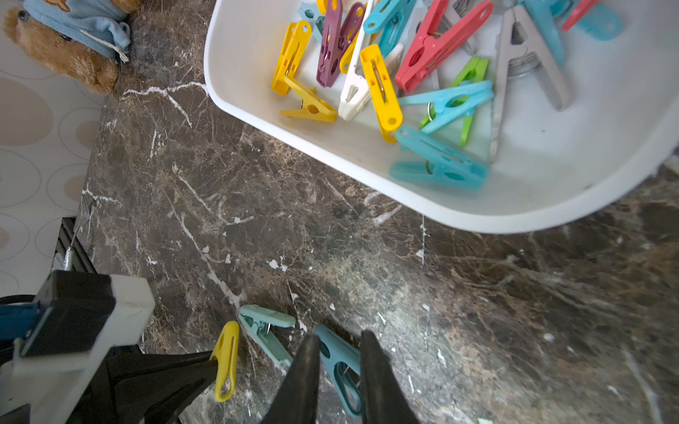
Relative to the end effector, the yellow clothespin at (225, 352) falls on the left.
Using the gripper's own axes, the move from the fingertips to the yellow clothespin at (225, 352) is 10 cm left, 11 cm down and 7 cm forward.
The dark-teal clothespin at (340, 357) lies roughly 8 cm from the fingertips.
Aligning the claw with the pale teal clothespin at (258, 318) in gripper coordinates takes 7 cm left and 8 cm down.
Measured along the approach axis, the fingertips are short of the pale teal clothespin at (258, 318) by 8 cm.
